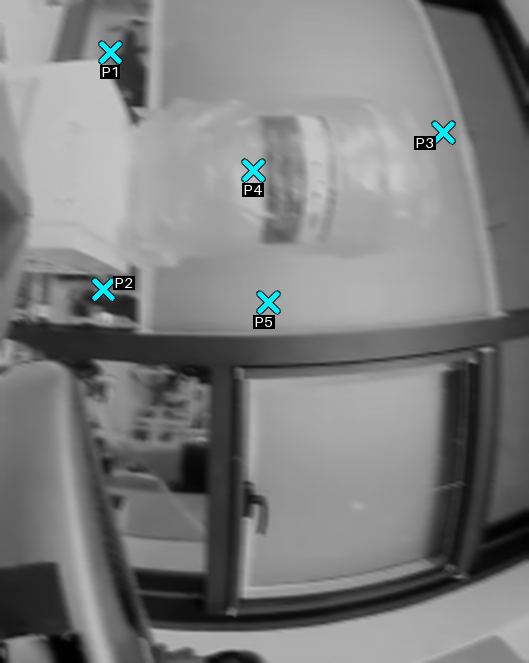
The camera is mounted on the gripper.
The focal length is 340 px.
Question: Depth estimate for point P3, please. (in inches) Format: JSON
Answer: {"value_in": 43.3}

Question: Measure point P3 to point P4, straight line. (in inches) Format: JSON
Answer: {"value_in": 43.6}

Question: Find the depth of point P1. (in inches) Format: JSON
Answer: {"value_in": 37.3}

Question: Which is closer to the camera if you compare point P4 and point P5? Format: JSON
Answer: {"value": "point P4"}

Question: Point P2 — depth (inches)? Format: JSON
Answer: {"value_in": 46.6}

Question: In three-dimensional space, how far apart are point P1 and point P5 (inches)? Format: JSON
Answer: {"value_in": 47.1}

